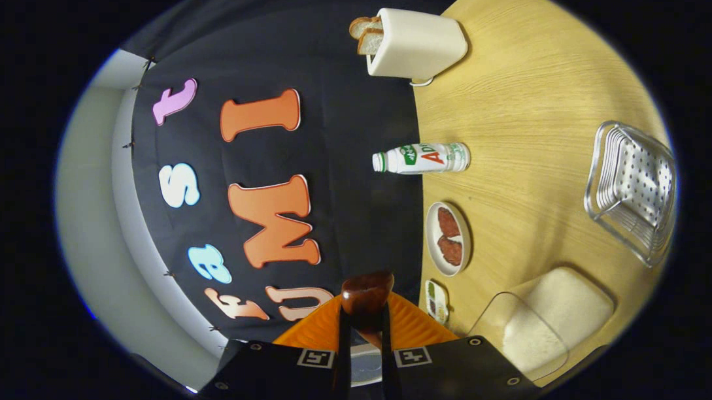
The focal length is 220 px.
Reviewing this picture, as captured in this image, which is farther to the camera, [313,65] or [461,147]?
[313,65]

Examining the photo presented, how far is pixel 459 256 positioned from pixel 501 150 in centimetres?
29.6

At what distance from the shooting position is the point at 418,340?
0.245 ft

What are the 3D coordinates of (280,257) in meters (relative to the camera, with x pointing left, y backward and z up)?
(0.284, -0.729, -0.246)

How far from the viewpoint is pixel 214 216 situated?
0.651 metres

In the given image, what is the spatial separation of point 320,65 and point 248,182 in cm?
51.4

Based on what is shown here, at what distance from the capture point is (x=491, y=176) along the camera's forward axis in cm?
30.8

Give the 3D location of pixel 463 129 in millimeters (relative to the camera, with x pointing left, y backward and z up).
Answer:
(-216, -361, 161)

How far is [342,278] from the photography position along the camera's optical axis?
2.624ft

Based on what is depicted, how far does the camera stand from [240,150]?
61.2 centimetres

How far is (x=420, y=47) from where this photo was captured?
23.9 centimetres

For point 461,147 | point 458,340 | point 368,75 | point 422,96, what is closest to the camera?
point 458,340

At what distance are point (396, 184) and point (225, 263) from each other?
75.9 cm

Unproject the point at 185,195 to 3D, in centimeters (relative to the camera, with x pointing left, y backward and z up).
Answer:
(65.3, -60.7, 1.9)

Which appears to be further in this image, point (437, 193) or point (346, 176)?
point (346, 176)

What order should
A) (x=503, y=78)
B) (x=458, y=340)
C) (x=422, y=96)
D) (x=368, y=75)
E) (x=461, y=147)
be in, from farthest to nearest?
(x=368, y=75) → (x=422, y=96) → (x=461, y=147) → (x=503, y=78) → (x=458, y=340)

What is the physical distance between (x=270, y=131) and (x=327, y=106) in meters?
0.206

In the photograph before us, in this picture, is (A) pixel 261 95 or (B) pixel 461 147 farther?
(A) pixel 261 95

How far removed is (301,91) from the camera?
1.926 ft

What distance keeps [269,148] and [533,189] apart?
0.690 meters

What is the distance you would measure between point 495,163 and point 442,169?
0.341 feet

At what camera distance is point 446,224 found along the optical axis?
1.627ft

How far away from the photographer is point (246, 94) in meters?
0.561
